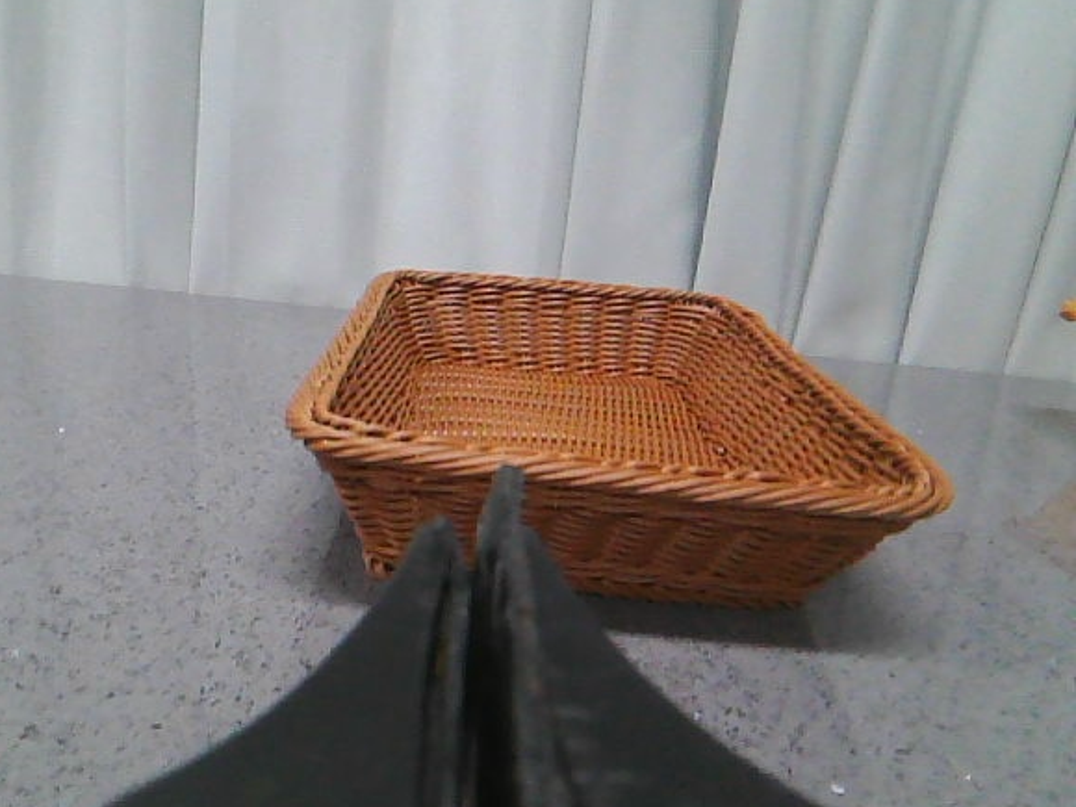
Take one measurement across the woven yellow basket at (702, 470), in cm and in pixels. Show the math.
Real size ≈ 23.8 cm
Edge pixels: (288, 412), (937, 467)
Size in the image = sqrt((937 - 288)^2 + (467 - 412)^2) = 651 px
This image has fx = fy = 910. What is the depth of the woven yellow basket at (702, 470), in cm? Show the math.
Distance = focal length * real size / size in the image = 910 * 23.8 / 651 = 33.3 cm
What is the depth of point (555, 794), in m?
0.06
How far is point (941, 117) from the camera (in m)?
0.76
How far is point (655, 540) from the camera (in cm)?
32.5
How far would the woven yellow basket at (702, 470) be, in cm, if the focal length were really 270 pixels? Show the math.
Distance = focal length * real size / size in the image = 270 * 23.8 / 651 = 9.9 cm
